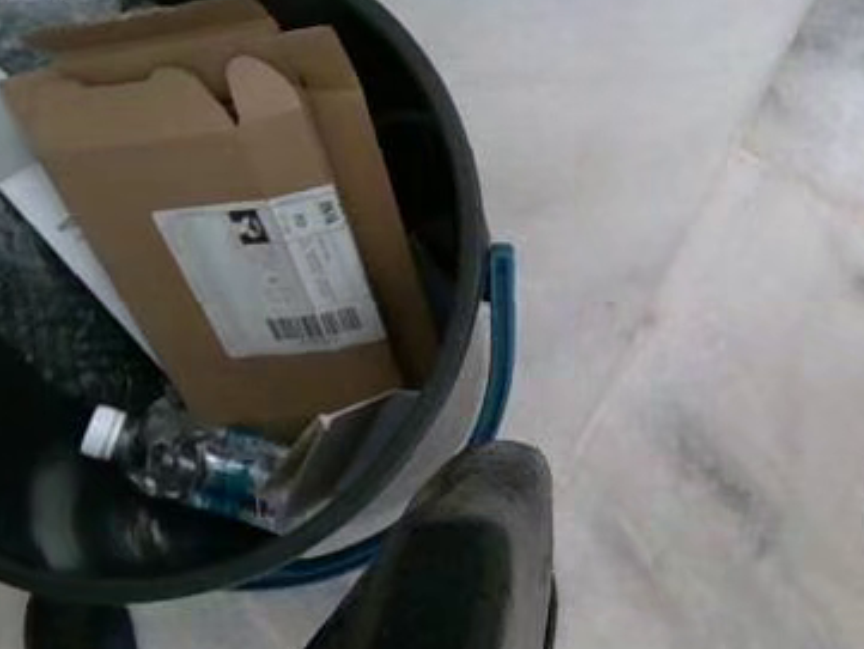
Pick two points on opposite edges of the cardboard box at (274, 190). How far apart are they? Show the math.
True size ≈ 13.8 cm
Edge pixels: (102, 262), (376, 148)
Size in the image = √((376 − 102)² + (262 − 148)²) = 297 px
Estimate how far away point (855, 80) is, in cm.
66.9
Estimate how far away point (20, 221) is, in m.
0.45
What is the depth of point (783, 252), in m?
0.65
